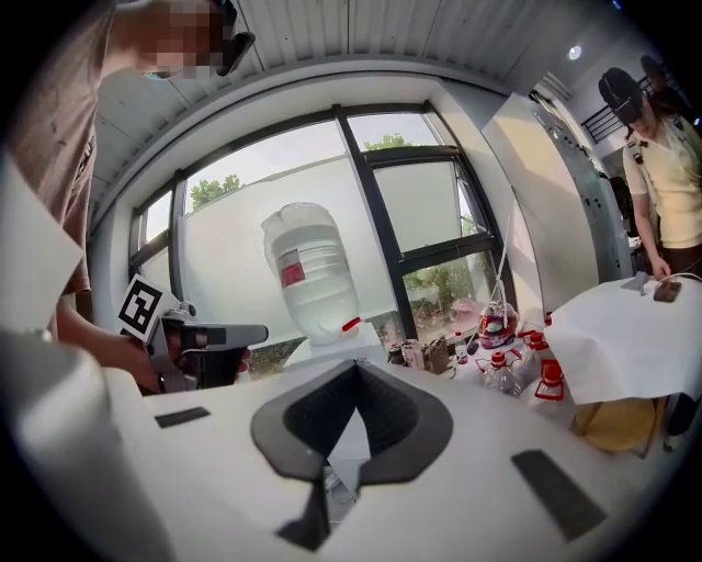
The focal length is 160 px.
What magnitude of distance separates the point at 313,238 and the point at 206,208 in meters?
1.36

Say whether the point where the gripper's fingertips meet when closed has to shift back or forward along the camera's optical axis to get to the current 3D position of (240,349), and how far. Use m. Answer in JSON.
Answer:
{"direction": "forward", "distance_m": 0.085}

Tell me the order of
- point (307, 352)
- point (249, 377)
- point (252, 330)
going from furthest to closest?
point (249, 377), point (307, 352), point (252, 330)

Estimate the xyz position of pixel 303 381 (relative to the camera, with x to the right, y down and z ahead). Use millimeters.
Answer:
(-26, 52, 76)

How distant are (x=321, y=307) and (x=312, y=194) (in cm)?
94.6

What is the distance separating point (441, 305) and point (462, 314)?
0.21 m

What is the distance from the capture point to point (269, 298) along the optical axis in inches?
42.09

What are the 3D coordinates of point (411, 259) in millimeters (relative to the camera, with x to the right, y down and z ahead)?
(363, -134, 1027)

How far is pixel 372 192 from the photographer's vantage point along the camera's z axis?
102.8 centimetres

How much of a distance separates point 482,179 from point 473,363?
134.4 cm

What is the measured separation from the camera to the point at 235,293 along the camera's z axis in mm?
1066

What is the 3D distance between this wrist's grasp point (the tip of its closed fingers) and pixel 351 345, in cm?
37.8

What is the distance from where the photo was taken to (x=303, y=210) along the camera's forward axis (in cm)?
50.1

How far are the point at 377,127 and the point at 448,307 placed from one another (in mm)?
1712

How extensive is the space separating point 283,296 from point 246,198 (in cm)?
106.9

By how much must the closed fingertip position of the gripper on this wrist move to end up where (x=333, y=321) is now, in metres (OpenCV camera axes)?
(-0.056, 0.069, 0.387)

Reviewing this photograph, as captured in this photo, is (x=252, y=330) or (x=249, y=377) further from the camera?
(x=249, y=377)

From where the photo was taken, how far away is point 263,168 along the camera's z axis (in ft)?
3.62

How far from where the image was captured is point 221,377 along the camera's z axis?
0.17 metres

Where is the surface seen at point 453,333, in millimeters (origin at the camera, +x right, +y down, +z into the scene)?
(817, 435, 1233)

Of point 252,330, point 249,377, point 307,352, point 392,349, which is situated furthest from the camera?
point 249,377

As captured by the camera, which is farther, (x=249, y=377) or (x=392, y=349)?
(x=249, y=377)

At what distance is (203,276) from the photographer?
106.2 centimetres

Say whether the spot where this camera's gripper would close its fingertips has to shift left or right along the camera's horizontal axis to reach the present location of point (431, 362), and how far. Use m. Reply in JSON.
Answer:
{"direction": "right", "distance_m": 0.438}

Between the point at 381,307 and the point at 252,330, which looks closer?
the point at 252,330

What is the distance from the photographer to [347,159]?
111.5 centimetres

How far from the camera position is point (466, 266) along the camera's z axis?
1263 mm
